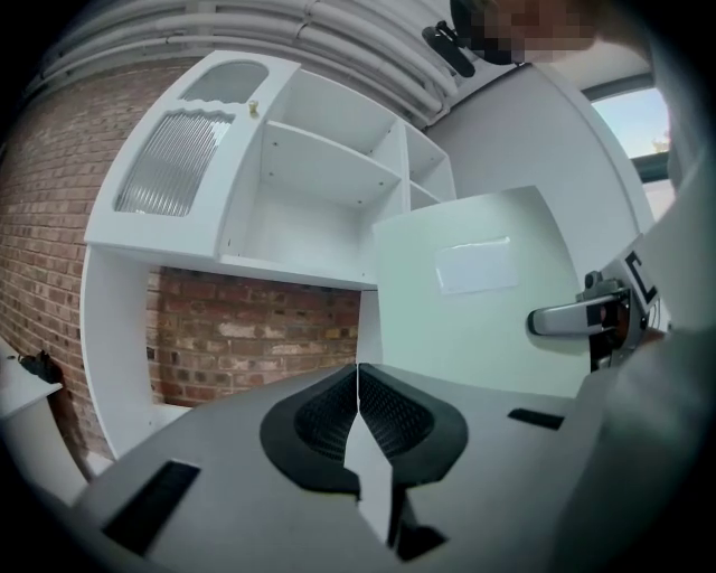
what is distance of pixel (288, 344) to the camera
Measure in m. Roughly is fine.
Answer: Depth: 0.56 meters.
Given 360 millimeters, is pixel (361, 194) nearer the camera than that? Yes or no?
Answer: no
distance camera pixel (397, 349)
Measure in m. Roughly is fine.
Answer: It's about 0.18 meters away.
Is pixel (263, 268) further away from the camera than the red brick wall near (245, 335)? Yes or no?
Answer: no
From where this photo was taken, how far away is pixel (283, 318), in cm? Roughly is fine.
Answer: Pixel (283, 318) sits about 56 centimeters away.
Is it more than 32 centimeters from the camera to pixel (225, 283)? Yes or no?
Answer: yes
